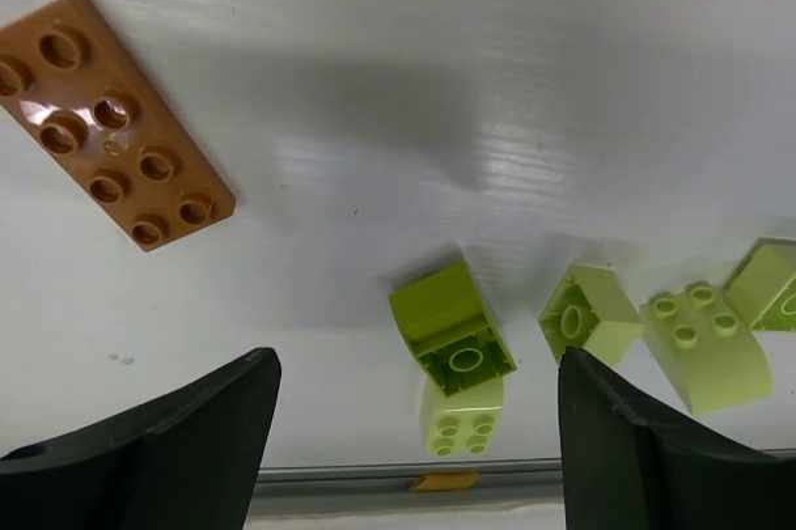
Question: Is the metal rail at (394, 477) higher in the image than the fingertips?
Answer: No.

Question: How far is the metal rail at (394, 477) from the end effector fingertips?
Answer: 17.1 cm from the fingertips.

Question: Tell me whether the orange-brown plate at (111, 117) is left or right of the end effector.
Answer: Left!

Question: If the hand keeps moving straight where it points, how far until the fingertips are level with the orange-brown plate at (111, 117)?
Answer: Approximately 3.6 cm.

